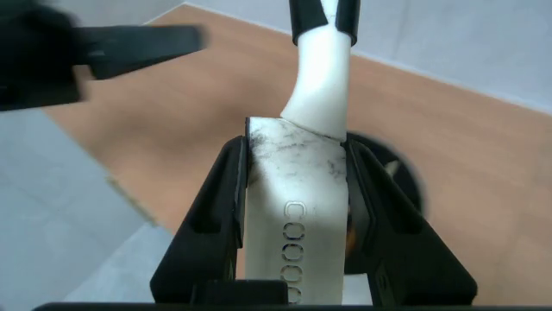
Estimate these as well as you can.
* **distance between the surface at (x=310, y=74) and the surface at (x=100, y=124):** 72.7 centimeters
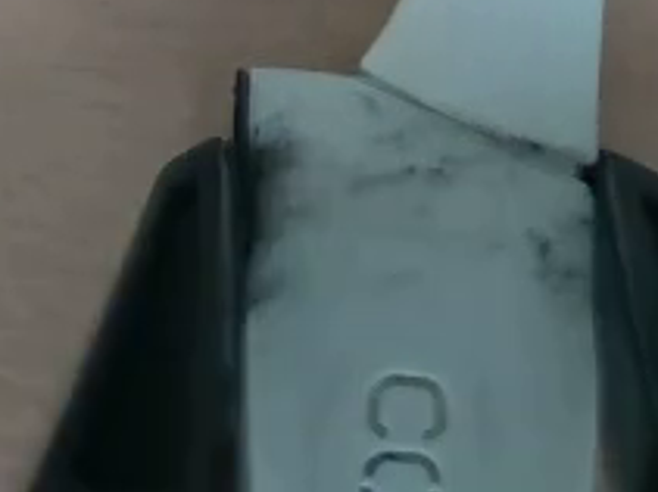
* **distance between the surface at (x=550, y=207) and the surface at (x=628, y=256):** 1.6 centimeters
